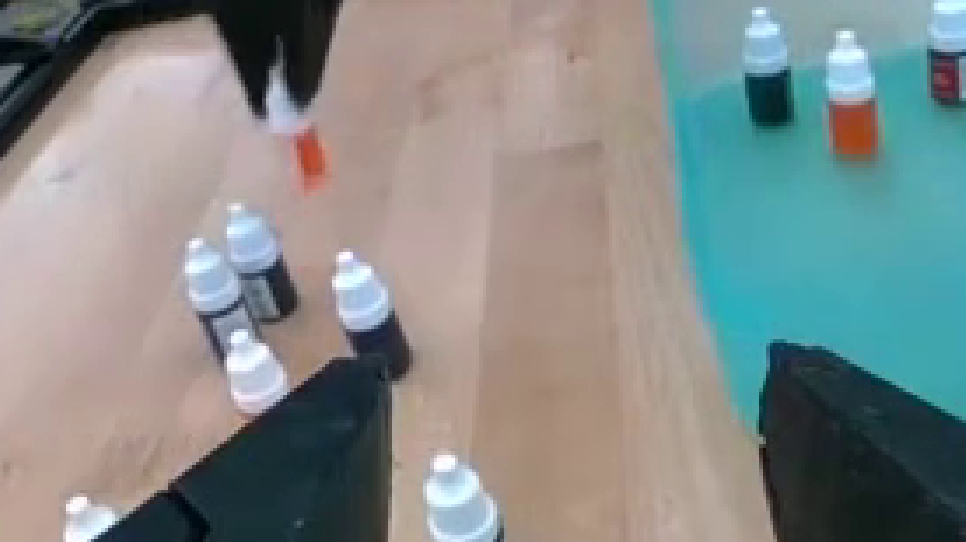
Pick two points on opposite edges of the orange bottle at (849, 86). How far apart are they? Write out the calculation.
Real size ~ 4.7 cm
Endpoints: (843, 32), (857, 154)
Size in pixels = sqrt((857 - 843)**2 + (154 - 32)**2) = 123 px
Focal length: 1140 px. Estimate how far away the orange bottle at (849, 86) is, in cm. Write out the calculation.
Distance = focal length * real size / size in pixels = 1140 * 4.7 / 123 = 43.6 cm
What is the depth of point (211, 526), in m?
0.069
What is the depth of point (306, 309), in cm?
44.6
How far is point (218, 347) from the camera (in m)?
0.420
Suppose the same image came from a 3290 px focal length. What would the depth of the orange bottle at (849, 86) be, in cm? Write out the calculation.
Distance = focal length * real size / size in pixels = 3290 * 4.7 / 123 = 125.7 cm
